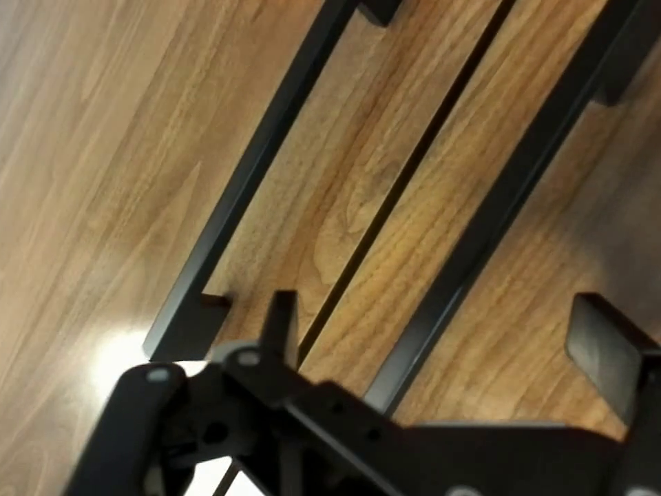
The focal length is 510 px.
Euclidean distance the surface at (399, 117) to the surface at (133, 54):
0.208 m.
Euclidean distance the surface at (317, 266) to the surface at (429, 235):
0.056 m.
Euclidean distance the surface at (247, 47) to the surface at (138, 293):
0.154 m.
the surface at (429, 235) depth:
0.207 m.
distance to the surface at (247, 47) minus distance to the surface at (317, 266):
0.045 m.
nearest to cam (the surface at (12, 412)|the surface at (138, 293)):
The surface at (138, 293).
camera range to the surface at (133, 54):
0.336 m.
